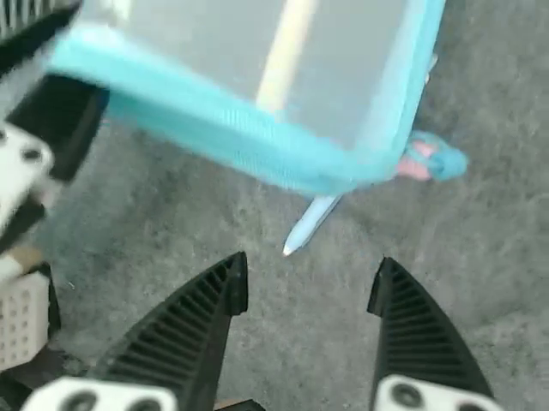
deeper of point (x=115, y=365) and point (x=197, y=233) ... point (x=197, y=233)
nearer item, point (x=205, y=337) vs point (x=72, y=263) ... point (x=205, y=337)
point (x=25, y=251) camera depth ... 0.24m
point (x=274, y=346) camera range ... 0.26m
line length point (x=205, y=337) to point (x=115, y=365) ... 0.02m
